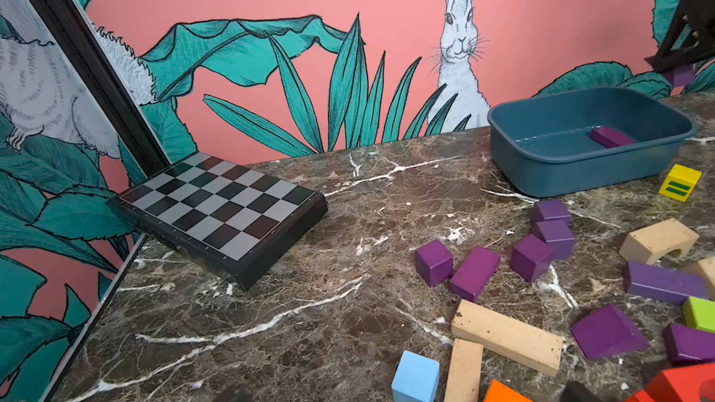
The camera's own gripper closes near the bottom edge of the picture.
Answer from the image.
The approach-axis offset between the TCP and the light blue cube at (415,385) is 9.2 cm.
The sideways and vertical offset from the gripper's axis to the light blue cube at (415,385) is 0.9 cm to the right and 11.6 cm down.
